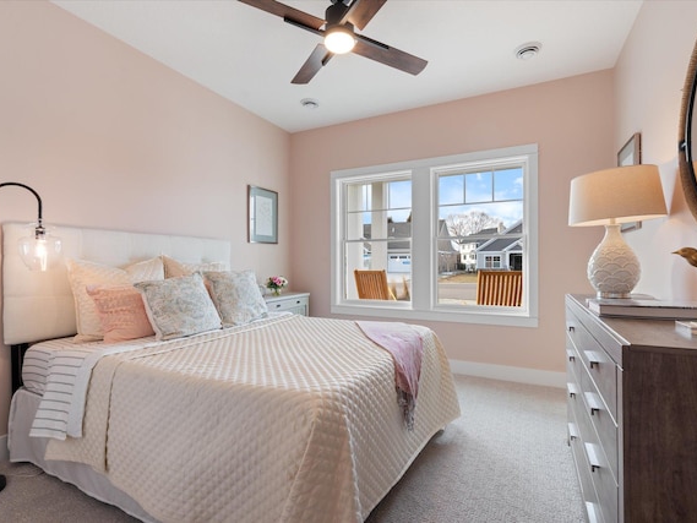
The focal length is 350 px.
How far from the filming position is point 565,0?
2207 mm

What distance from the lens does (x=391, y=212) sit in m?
4.10

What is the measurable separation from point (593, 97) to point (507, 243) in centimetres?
147

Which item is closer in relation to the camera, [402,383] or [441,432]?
[402,383]

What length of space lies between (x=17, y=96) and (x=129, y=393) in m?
2.01

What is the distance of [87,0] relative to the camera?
231 cm

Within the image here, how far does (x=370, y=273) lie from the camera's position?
14.0 ft

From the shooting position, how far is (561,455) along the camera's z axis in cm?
207

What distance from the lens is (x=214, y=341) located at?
2.06 metres

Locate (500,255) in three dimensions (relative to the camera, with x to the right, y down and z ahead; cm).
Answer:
(157, -6, 354)

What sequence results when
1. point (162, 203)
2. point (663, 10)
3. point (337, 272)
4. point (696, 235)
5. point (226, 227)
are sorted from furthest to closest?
point (337, 272)
point (226, 227)
point (162, 203)
point (663, 10)
point (696, 235)

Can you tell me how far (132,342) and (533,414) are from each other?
9.20 feet

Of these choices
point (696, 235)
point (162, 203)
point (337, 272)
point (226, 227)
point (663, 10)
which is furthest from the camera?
point (337, 272)

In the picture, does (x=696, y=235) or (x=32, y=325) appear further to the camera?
(x=32, y=325)

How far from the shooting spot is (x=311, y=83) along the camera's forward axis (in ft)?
10.9

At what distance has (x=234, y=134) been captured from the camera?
375 centimetres

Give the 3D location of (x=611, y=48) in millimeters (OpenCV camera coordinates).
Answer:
(2096, -1694, 2699)

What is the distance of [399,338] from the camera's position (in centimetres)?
206

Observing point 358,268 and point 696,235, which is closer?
point 696,235

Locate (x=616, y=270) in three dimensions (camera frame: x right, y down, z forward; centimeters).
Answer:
(122, 4, 155)

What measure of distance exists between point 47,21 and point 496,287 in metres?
4.12

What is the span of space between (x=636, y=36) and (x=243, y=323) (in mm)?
3400

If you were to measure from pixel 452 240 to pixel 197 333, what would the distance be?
267cm
